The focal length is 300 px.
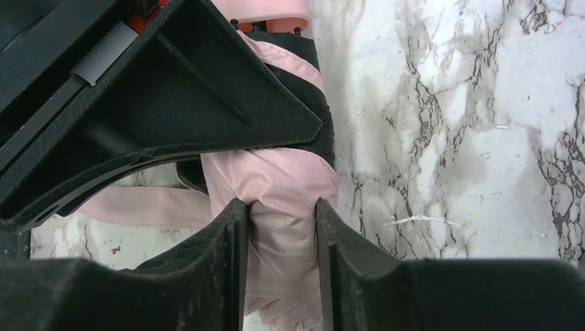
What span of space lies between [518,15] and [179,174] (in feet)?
0.642

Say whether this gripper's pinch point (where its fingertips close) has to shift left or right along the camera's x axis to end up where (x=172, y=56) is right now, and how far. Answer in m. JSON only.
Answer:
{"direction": "left", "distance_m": 0.038}

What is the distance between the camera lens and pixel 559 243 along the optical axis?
0.150 m

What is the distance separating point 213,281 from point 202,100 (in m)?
0.070

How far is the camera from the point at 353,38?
17.7cm

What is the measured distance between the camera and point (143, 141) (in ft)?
0.351

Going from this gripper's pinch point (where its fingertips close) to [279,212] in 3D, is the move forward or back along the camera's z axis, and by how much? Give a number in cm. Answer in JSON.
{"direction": "back", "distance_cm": 1.9}

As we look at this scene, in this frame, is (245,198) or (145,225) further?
(145,225)

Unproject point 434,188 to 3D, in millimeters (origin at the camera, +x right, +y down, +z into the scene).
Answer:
(78, 12, 166)

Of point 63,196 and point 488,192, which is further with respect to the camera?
point 488,192

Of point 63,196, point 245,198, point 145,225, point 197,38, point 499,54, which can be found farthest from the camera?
point 145,225

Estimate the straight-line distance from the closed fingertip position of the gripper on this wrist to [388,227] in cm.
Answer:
6.6

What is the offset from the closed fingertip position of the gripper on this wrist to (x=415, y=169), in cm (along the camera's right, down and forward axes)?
(7.4, -1.8, 2.0)

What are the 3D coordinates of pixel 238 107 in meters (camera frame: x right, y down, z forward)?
(-0.023, -0.025, 0.123)

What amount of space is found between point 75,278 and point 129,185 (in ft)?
0.706

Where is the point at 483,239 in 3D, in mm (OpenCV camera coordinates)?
(102, 39, 160)

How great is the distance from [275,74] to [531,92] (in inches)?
5.19

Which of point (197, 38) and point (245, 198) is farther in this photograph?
point (245, 198)

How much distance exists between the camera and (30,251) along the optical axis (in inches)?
10.13

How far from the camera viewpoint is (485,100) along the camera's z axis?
0.519 feet

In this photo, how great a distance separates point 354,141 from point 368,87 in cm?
3.2

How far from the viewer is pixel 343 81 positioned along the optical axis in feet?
0.588

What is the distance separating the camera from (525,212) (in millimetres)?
154

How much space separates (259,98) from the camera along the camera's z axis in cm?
12.7

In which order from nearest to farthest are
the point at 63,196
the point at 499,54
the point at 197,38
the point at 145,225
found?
1. the point at 63,196
2. the point at 197,38
3. the point at 499,54
4. the point at 145,225

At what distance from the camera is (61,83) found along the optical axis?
9.8cm

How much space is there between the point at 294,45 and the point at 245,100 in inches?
1.60
